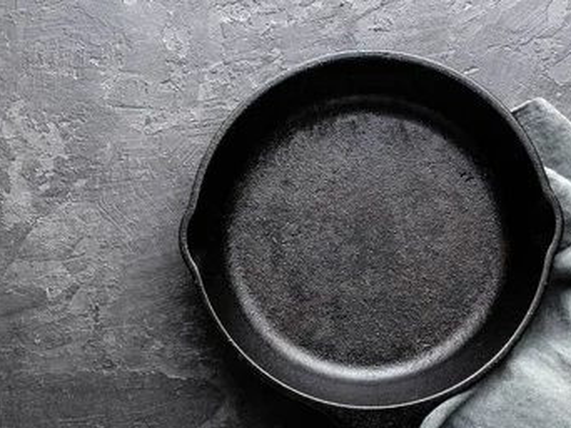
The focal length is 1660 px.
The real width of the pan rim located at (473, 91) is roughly 0.210m.
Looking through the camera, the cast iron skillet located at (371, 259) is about 0.969m away.
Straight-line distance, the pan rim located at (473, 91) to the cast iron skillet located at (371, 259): 0.112m.
